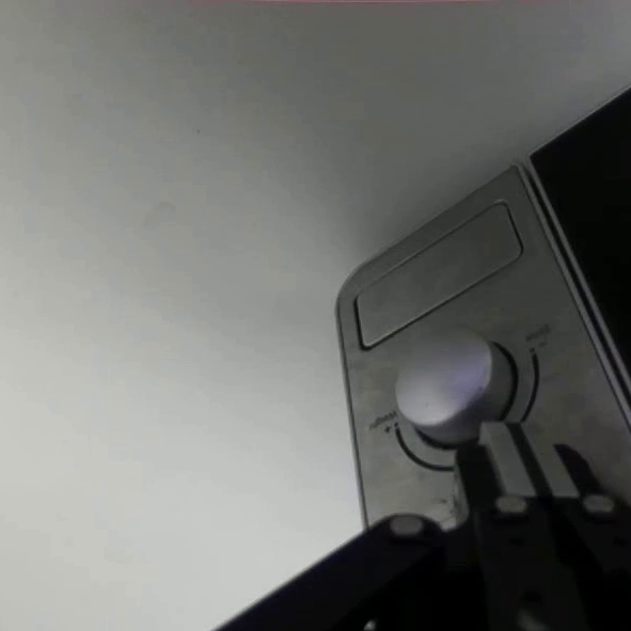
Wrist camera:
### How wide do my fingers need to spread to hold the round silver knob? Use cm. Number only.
3.1

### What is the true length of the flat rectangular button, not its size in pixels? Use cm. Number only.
5.9

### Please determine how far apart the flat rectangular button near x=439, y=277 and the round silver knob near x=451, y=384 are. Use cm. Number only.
5.0

